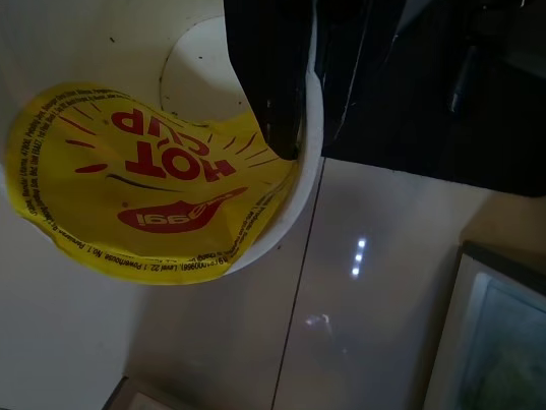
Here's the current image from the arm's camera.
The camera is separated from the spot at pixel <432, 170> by 0.689 meters.
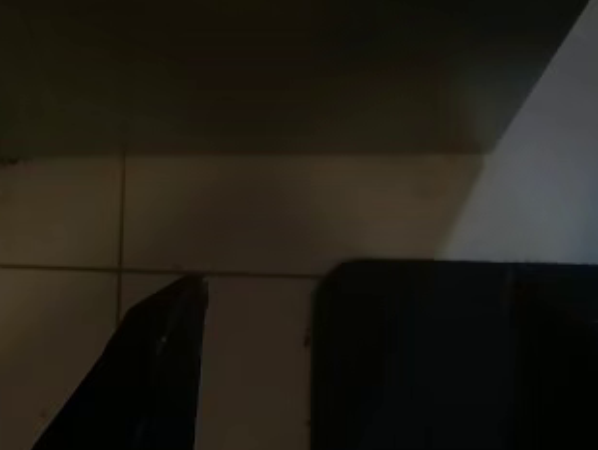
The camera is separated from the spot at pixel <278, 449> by 0.678 meters.
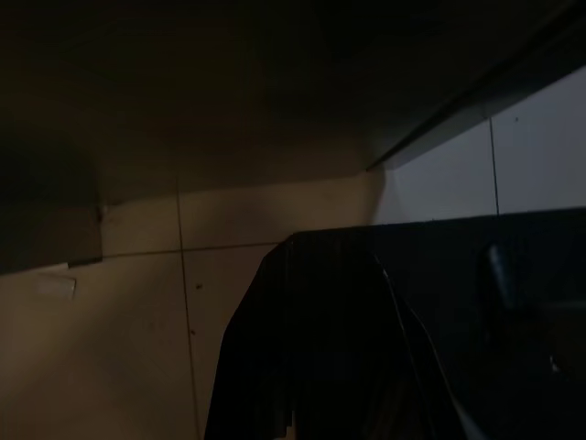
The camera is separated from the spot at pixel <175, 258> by 0.672 meters.
